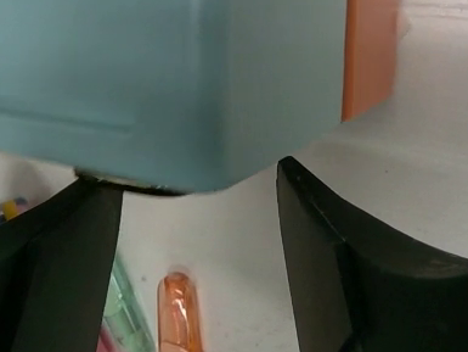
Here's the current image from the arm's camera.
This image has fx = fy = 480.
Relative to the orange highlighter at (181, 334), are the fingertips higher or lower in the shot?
higher

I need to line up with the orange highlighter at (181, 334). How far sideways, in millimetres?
left: 14 mm

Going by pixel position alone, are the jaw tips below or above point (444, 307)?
above

